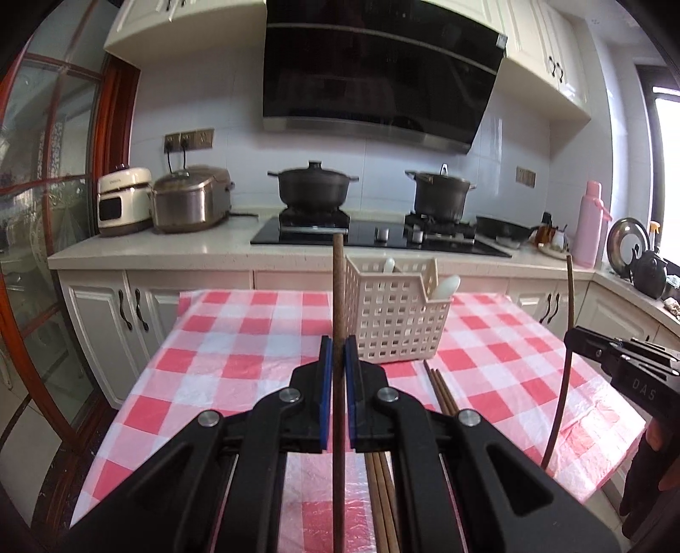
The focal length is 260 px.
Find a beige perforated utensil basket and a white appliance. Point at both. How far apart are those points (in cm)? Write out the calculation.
Beige perforated utensil basket: at (395, 323), depth ≈ 35.0 cm
White appliance: at (123, 202), depth ≈ 64.9 cm
Difference across the image ≈ 88.2 cm
Depth difference = 64.9 - 35.0 = 29.9 cm
Distance = √(difference across the image² + depth difference²) = √(88.2² + 29.9²) = 93.1 cm
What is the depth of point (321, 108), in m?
0.840
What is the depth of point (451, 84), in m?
0.747
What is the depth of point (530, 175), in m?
1.158
